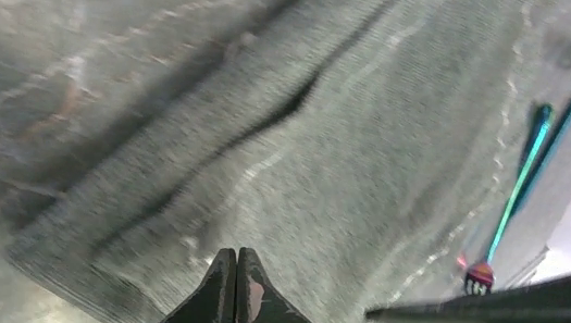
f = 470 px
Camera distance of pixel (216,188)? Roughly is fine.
It's 149 mm away.
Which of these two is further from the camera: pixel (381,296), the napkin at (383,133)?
Pixel (381,296) is the more distant one.
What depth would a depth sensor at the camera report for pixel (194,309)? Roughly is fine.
About 91 mm from the camera.
